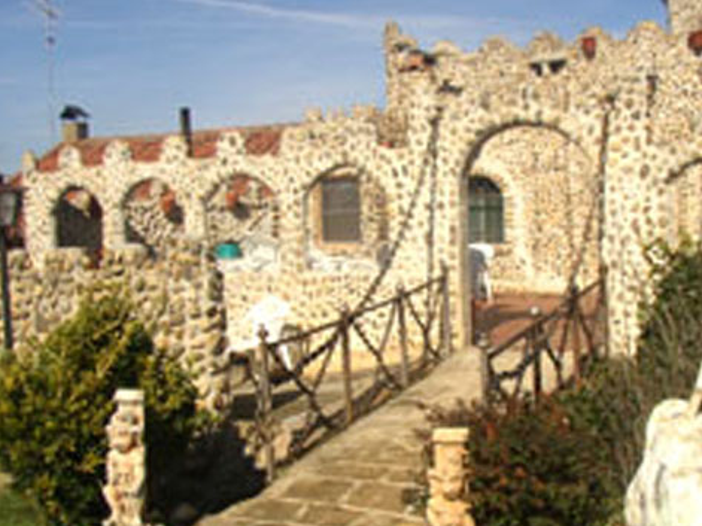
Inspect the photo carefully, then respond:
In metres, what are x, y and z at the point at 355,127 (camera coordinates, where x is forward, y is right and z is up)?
(14.22, 0.07, 1.99)

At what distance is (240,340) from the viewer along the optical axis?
15.0 m

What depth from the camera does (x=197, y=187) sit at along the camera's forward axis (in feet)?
54.7

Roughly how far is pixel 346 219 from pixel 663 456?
1767 centimetres

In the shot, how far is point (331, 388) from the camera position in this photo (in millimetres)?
11795

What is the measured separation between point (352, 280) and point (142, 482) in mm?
8076

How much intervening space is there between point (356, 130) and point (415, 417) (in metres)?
6.02

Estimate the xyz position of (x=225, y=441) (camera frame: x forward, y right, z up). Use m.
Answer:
(9.17, -1.19, -1.70)

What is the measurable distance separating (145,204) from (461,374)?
13017 millimetres

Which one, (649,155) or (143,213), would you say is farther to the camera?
(143,213)

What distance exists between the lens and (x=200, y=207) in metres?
16.7

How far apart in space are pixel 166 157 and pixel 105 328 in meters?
9.44

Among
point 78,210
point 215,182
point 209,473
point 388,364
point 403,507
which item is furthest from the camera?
point 78,210

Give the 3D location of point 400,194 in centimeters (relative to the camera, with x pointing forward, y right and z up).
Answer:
(1351, 69, 96)

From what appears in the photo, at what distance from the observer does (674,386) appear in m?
6.58

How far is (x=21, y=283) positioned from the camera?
973 cm

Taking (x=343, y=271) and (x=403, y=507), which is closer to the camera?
(x=403, y=507)

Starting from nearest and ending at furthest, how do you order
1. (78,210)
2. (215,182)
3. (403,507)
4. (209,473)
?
(403,507) < (209,473) < (215,182) < (78,210)

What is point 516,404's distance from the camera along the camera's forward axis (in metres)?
6.36

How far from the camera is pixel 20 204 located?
9.65 meters

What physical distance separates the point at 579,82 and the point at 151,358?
46.8ft

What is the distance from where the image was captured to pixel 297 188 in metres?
15.0

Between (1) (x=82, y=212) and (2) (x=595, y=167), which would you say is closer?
(2) (x=595, y=167)
